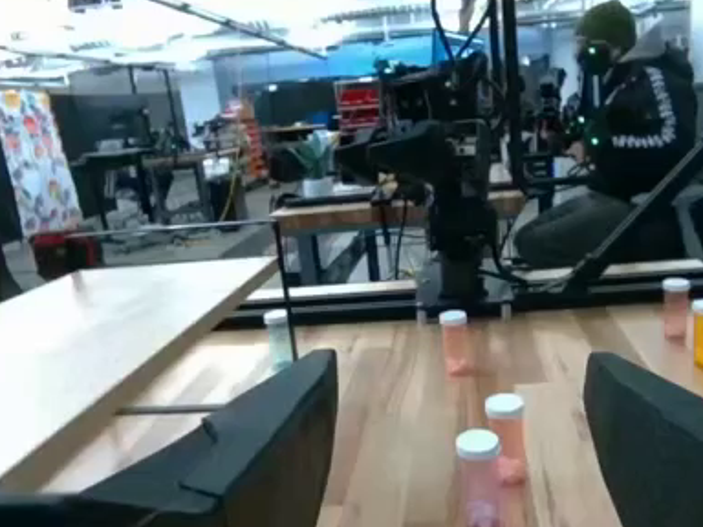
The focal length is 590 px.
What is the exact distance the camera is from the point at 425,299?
2.535 feet

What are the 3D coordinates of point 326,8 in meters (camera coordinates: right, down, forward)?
(-0.166, -1.853, 4.389)

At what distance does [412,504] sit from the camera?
0.403m

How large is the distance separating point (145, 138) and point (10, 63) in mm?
1099

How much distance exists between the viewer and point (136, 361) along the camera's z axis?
318mm

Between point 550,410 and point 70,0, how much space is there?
495.7 cm

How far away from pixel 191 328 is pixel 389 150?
299mm

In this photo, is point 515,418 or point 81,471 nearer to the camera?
point 515,418

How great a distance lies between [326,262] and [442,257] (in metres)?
1.452

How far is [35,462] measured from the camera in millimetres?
240

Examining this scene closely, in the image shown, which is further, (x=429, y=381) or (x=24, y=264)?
(x=24, y=264)

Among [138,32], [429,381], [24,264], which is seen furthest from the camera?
[138,32]

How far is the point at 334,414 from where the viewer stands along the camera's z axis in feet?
0.327

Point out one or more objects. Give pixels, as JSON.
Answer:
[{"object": "person", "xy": [636, 107]}]

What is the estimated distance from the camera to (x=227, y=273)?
493mm

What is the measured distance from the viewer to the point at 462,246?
2.445 ft

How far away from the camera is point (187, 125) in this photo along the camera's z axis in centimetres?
472.5

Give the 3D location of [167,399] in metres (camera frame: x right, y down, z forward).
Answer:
(-0.187, 0.141, 0.631)
